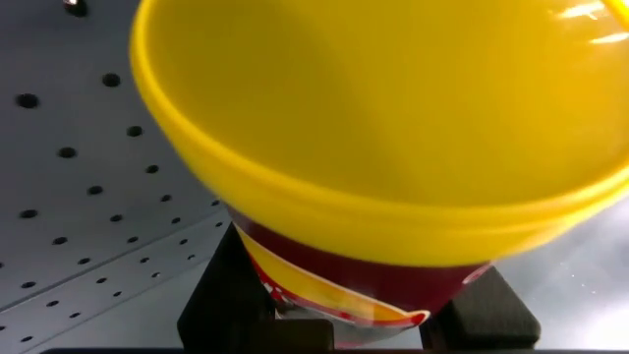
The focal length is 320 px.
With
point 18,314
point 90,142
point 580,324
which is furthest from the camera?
point 580,324

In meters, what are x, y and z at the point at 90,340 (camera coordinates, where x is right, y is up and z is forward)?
(-0.149, -0.106, 0.213)

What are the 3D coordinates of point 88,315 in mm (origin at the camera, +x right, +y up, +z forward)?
(-155, -92, 219)

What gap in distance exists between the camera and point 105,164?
14.9 centimetres

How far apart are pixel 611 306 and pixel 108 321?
378 millimetres

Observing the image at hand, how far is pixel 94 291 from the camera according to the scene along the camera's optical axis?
0.680ft

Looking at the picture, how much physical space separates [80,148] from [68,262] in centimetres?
8.2

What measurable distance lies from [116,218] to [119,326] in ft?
0.305

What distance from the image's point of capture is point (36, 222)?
150 millimetres

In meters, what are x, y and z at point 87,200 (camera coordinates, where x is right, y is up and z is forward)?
(-0.111, -0.009, 0.157)

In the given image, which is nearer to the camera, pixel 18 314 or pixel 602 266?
pixel 18 314

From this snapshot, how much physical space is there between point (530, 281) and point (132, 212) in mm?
297

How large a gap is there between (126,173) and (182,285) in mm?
116

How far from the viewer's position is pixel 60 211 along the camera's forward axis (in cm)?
15.3

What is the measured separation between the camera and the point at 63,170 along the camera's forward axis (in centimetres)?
13.9

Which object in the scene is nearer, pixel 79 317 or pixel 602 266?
pixel 79 317

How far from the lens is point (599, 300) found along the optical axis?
259mm

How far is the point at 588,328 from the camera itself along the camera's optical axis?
0.796 feet

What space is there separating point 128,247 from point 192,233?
40 millimetres

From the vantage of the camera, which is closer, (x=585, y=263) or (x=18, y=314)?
(x=18, y=314)

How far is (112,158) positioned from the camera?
0.487ft

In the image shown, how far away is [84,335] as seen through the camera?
0.215 meters

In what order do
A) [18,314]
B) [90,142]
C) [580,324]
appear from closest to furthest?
[90,142] < [18,314] < [580,324]
